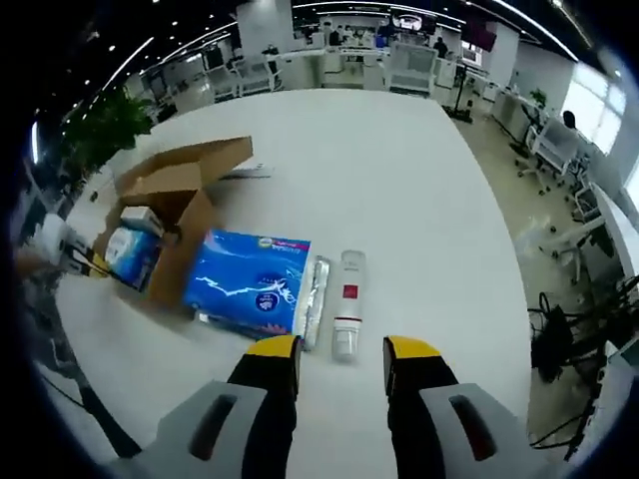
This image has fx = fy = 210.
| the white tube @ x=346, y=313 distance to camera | 8.1 inches |
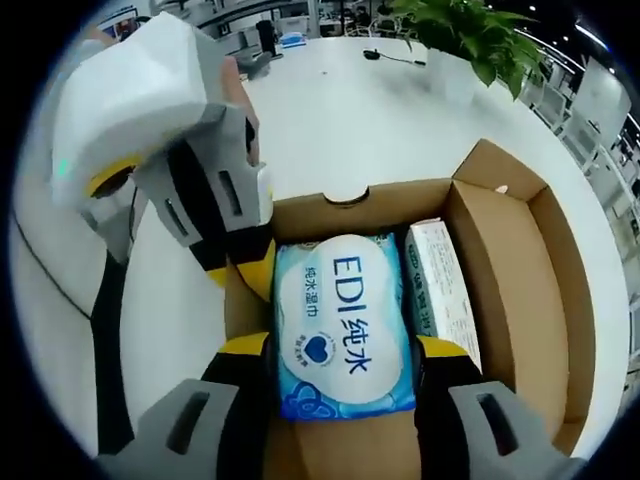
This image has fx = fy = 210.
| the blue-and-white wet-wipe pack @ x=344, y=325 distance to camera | 4.7 inches |
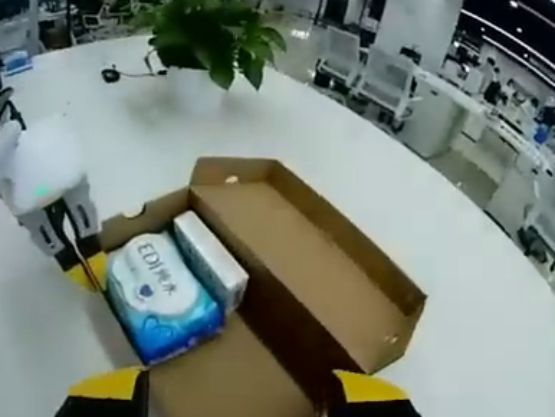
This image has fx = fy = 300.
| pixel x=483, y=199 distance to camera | 105.0 inches |
